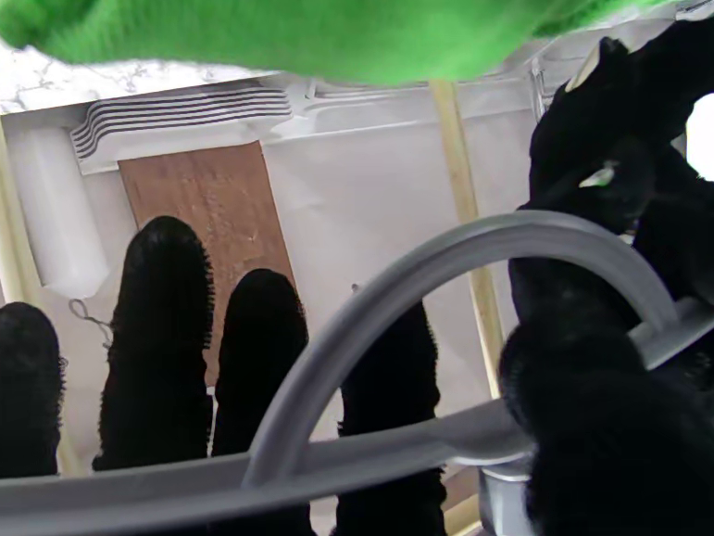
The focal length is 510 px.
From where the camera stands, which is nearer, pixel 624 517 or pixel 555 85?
pixel 624 517

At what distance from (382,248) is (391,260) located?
0.018m

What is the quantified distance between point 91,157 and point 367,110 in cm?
35.1

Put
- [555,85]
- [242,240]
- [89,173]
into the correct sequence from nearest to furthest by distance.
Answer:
[89,173]
[242,240]
[555,85]

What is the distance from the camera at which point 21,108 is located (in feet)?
1.275

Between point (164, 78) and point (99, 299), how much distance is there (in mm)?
213

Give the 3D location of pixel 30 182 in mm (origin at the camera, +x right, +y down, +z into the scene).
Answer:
(-296, -80, 416)

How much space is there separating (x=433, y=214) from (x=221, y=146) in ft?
1.008

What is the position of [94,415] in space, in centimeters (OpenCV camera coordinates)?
(-23.9, 13.6, 42.1)

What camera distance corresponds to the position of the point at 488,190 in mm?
802

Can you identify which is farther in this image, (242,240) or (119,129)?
(242,240)

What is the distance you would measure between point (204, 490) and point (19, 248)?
0.644ft

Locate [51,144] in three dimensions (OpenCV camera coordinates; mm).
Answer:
(-281, -116, 428)

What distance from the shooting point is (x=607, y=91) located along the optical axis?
15.5cm

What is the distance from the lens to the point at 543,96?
2.958 feet

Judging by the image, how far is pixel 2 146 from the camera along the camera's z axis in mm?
204

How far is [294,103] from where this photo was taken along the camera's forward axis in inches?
23.13

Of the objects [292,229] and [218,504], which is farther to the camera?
[292,229]

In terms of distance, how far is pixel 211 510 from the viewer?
0.208ft

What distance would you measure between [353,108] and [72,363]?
0.444 meters

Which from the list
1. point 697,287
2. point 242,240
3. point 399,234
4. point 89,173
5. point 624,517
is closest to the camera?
point 624,517

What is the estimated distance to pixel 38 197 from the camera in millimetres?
418

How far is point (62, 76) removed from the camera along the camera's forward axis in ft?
1.185
